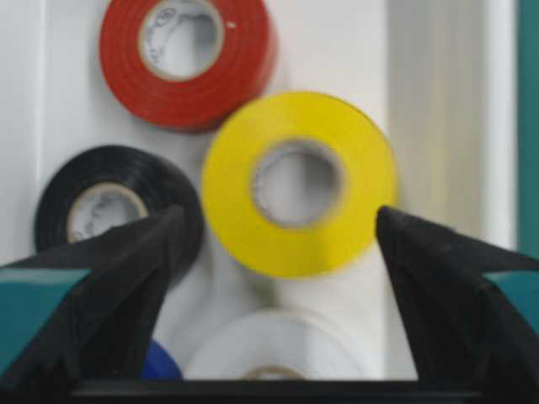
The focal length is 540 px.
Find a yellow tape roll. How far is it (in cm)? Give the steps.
Pixel: (317, 121)
Edge pixels: (203, 185), (396, 185)
Apparent size = 396 - 203 = 193 px
True size ~ 7.3 cm
Distance from the camera = focal length * true size / apparent size = 540 * 7.3 / 193 = 20.4 cm
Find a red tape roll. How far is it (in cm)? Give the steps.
Pixel: (195, 103)
Edge pixels: (102, 65), (274, 65)
Apparent size = 274 - 102 = 172 px
True size ~ 7.1 cm
Distance from the camera = focal length * true size / apparent size = 540 * 7.1 / 172 = 22.3 cm
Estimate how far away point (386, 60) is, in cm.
22.2
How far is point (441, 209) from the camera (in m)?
0.206
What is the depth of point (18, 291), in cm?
9.5
